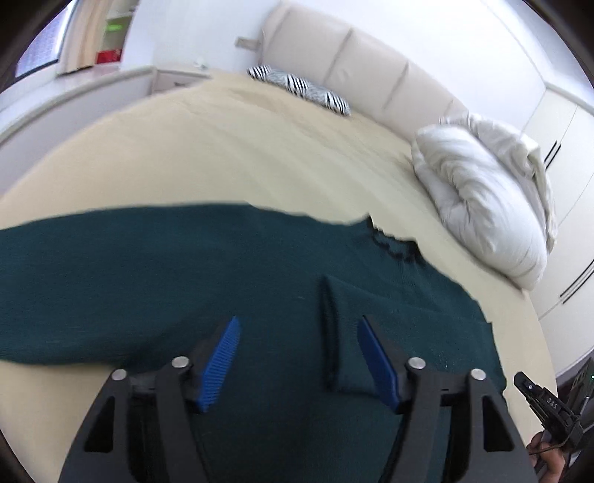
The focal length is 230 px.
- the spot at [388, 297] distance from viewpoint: 0.213 m.
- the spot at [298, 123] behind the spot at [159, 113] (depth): 0.214 m.
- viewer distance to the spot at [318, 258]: 0.205 m.
